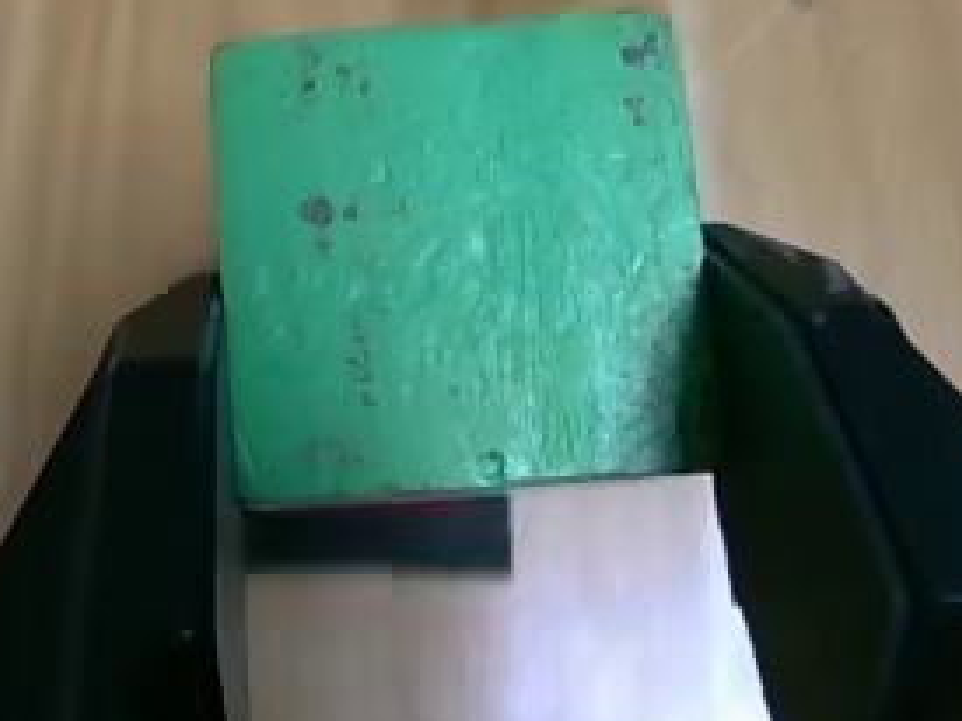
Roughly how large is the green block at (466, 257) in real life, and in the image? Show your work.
Real span ≈ 4.1 cm
Edges: (222, 277), (699, 238)
Span in pixels = √((699 - 222)² + (277 - 238)²) = 479 px
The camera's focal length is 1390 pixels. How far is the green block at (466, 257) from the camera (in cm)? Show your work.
Distance = focal length · real span / span in pixels = 1390 · 4.1 / 479 = 11.9 cm
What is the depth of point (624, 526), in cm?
22.9
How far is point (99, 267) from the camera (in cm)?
24.5
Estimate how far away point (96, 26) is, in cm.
26.0
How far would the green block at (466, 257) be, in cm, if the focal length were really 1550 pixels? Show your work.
Distance = focal length · real span / span in pixels = 1550 · 4.1 / 479 = 13.3 cm
